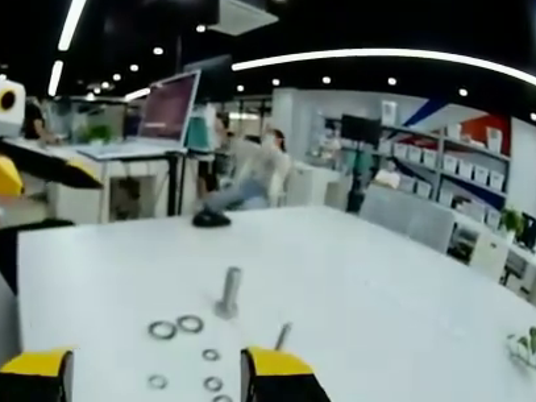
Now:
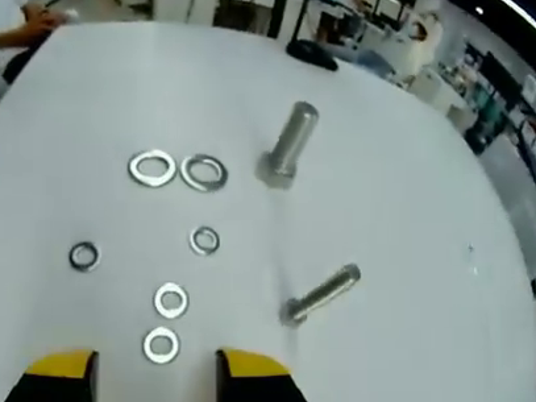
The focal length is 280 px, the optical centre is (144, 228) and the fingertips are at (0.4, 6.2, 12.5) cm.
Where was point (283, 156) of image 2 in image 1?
[228, 299]
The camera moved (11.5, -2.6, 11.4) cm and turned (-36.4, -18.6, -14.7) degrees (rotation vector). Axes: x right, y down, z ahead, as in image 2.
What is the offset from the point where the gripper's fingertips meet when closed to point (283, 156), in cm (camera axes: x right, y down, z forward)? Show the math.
In image 1: (228, 299)
Lens distortion: too large to triangulate
Depth by eye: about 17.6 cm
Right of the camera: about 9.8 cm
Down from the camera: about -5.1 cm
From the fingertips = (right, down, depth) - fingertips = (9.8, -5.1, 17.6) - (0.4, 6.2, 12.5) = (9.4, -11.3, 5.1) cm
Between the fingers? no
